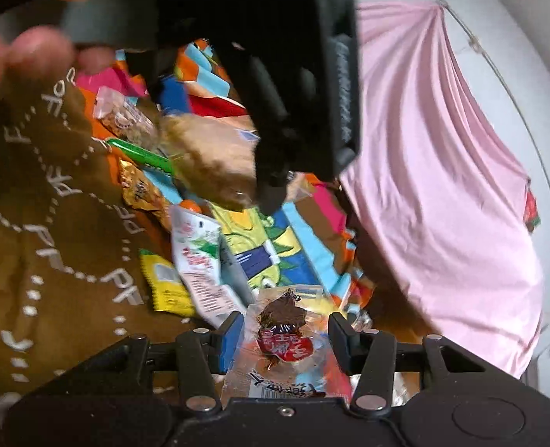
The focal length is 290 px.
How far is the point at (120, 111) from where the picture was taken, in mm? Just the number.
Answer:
277
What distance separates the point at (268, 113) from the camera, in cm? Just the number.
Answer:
8.5
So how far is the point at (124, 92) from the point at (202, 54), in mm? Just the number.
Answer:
285
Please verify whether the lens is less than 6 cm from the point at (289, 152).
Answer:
No
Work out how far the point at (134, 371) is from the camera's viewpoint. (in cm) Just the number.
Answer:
6.2
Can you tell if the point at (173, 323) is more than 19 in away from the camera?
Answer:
No
